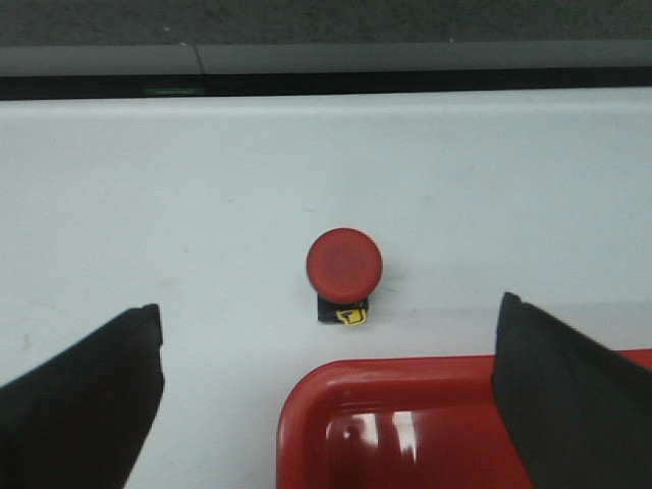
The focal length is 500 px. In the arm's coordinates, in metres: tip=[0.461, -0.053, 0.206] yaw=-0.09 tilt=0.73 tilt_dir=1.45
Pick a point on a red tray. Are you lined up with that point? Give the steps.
Red tray: at (307, 409)
Going straight down, the gripper lands at: (305, 396)
Gap right in the image ~ 0.002 m
Gap up in the image ~ -0.006 m
Image right, in the arm's axes = (cos(yaw), sin(yaw)) = (cos(-0.09), sin(-0.09)) = (0.996, -0.090)
Image up, in the arm's axes = (-sin(yaw), cos(yaw)) = (0.090, 0.996)
Move = gap right * image right + gap up * image up = 0.002 * (0.996, -0.090) + (-0.006) * (0.090, 0.996) = (0.001, -0.006) m
Goal = tip + move = (0.461, -0.053) + (0.001, -0.006) = (0.462, -0.059) m
Length of the move = sqrt(0.001**2 + (-0.006)**2) = 0.006 m
Lined up (within 0.02 m)? 0.006 < 0.02, so yes
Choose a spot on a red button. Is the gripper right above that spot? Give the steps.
Red button: at (345, 265)
Going straight down, the gripper lands at: (305, 396)
Gap right in the image ~ 0.016 m
Gap up in the image ~ 0.057 m
Image right, in the arm's axes = (cos(yaw), sin(yaw)) = (cos(-0.09), sin(-0.09)) = (0.996, -0.090)
Image up, in the arm's axes = (-sin(yaw), cos(yaw)) = (0.090, 0.996)
Move = gap right * image right + gap up * image up = 0.016 * (0.996, -0.090) + 0.057 * (0.090, 0.996) = (0.021, 0.055) m
Goal = tip + move = (0.461, -0.053) + (0.021, 0.055) = (0.482, 0.002) m
Length of the move = sqrt(0.021**2 + 0.055**2) = 0.059 m
Lined up (within 0.02 m)? 0.059 >= 0.02, so no
